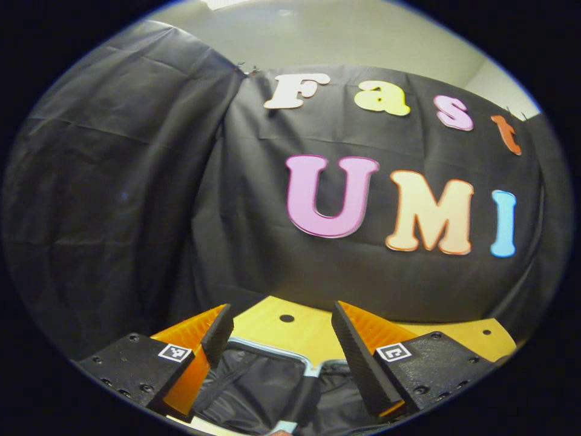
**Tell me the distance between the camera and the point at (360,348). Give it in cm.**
7.0

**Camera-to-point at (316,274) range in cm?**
63.1

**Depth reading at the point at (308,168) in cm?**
62.6

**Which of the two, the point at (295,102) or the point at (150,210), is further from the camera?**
point at (295,102)

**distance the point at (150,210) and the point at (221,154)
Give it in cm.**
39.2

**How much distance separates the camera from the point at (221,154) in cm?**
74.4

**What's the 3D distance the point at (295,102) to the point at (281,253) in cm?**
68.4

